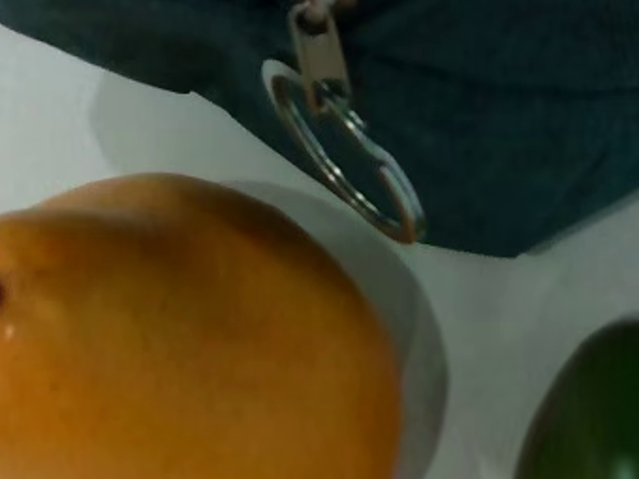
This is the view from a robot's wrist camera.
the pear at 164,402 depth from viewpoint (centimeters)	15.3
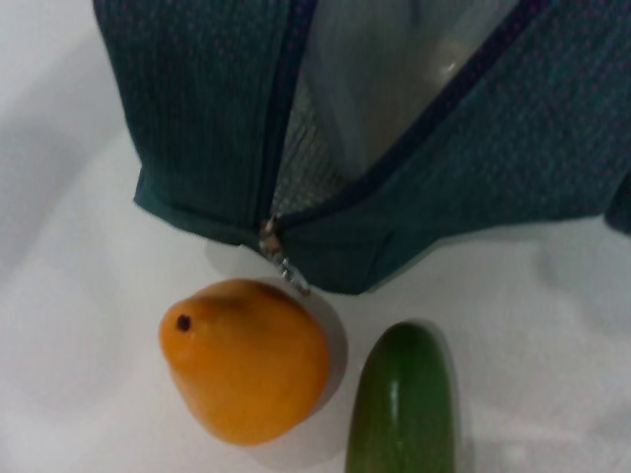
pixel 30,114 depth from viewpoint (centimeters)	38.8
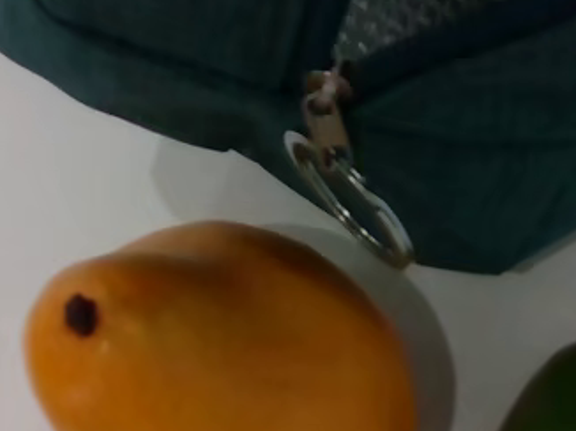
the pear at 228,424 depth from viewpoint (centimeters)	18.5
